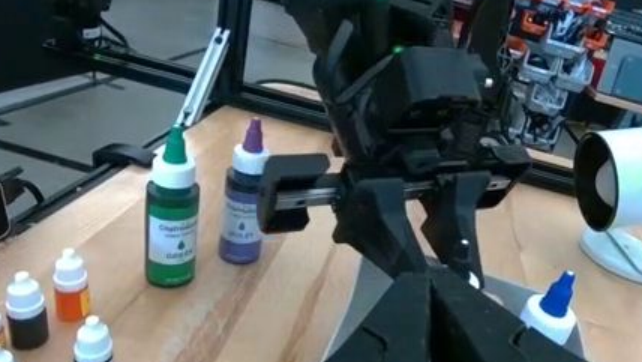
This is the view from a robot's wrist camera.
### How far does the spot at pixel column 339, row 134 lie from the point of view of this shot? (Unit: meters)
0.316

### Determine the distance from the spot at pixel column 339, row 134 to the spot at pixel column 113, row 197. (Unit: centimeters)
24.8

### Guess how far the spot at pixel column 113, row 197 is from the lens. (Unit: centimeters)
46.0

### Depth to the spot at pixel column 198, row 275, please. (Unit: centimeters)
38.1

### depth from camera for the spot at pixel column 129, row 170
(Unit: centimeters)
51.1

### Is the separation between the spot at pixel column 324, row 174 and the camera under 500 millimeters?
yes

